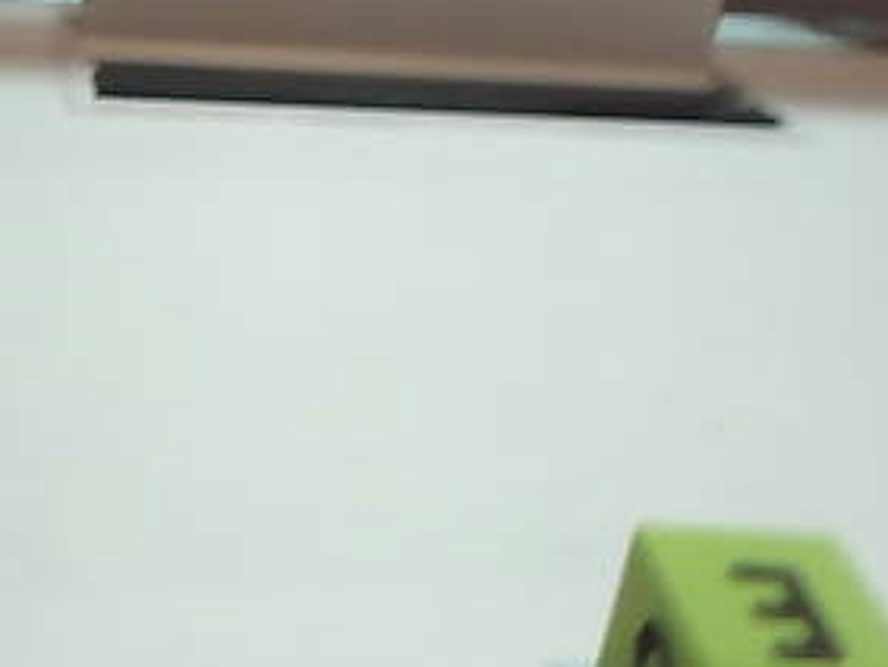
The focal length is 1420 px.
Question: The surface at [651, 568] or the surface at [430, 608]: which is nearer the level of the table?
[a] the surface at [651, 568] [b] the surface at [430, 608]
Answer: [b] the surface at [430, 608]

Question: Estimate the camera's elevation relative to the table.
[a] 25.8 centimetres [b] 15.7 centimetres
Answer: [a] 25.8 centimetres

